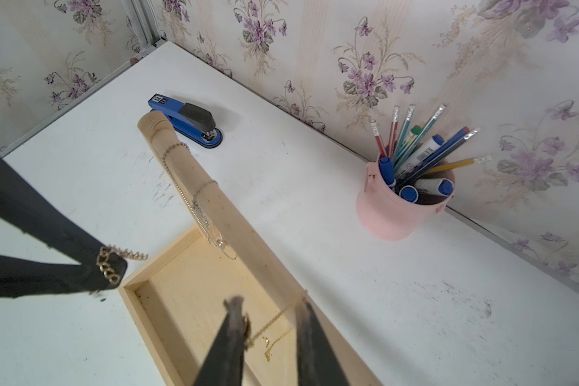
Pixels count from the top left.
Question: How far does the arm still need to advance before the fingertips are even with the jewelry display stand near column 218, row 262?
(a) 49.7 centimeters
(b) 23.9 centimeters
Answer: b

Question: Before grasping the blue stapler near column 193, row 121, does the gripper need to go left?
(a) No
(b) Yes
Answer: b

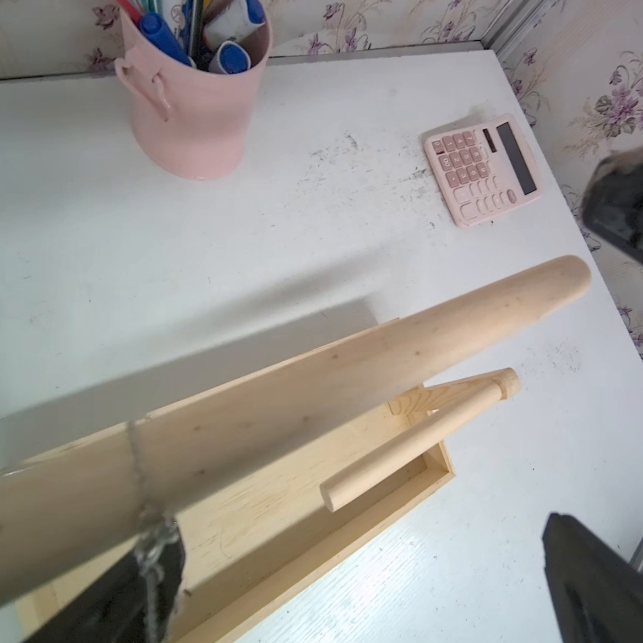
Question: How far does the arm still need to advance before the fingertips are even with the pink pen cup near column 190, row 106?
(a) 12.5 centimeters
(b) 22.7 centimeters
Answer: b

Question: Before grasping the pink pen cup near column 190, row 106, does the gripper need to go left?
(a) No
(b) Yes
Answer: b

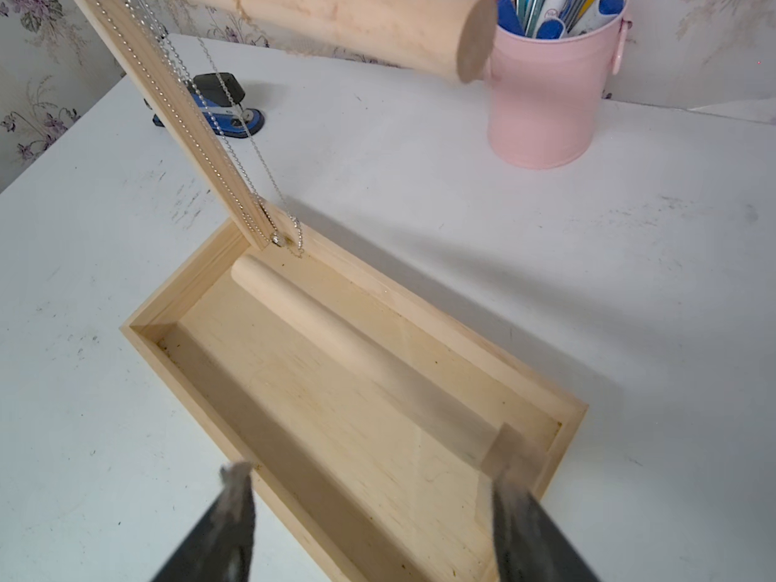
Question: How far does the arm still need to advance before the fingertips are even with the short dowel near column 418, row 398?
(a) 4.8 centimeters
(b) 9.6 centimeters
Answer: a

Question: Before grasping the wooden dowel near column 421, row 26, does the gripper need to go left?
(a) Yes
(b) No
Answer: b

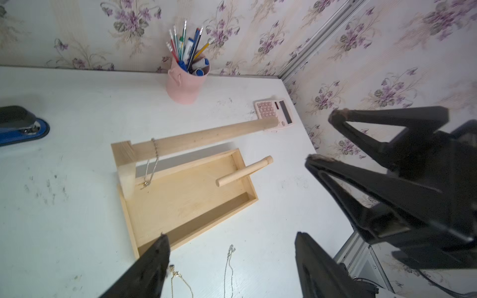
Question: How far does the arm still need to advance before the fingertips are even with the low dowel near column 249, row 170?
(a) 5.8 centimeters
(b) 22.5 centimeters
(c) 11.4 centimeters
(d) 2.9 centimeters
Answer: b

Question: Before grasping the low dowel near column 249, row 170, does the gripper need to go left?
(a) Yes
(b) No
Answer: b

